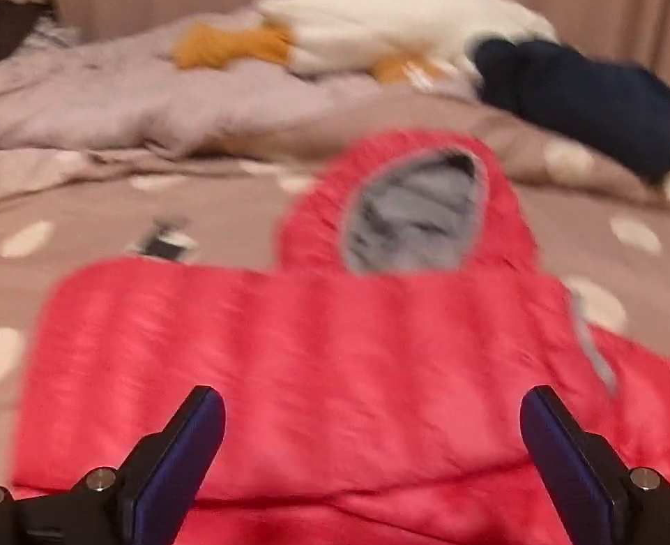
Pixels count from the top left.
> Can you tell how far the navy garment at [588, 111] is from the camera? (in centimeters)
Roughly 45.9 cm.
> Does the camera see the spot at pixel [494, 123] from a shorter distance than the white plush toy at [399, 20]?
yep
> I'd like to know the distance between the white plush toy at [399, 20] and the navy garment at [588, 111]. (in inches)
About 12.6 in, straight-line.
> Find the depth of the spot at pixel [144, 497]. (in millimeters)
The camera is 68 mm from the spot at pixel [144, 497].
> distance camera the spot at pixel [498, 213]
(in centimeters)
Roughly 37.8 cm.
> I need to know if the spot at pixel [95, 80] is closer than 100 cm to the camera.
yep
